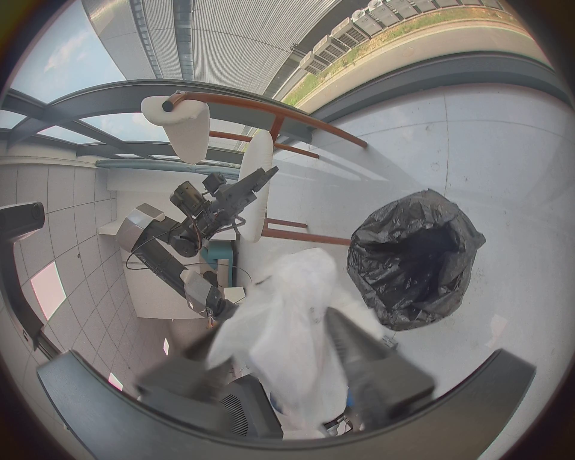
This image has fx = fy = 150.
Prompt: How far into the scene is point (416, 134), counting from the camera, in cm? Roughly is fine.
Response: 36 cm

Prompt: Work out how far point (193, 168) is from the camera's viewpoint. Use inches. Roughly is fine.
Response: 93 in

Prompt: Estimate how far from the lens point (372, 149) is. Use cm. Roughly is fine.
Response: 52 cm

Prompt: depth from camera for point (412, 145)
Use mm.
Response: 378 mm

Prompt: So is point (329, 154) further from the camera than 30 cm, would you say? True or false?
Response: true

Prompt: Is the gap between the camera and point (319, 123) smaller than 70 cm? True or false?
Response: true

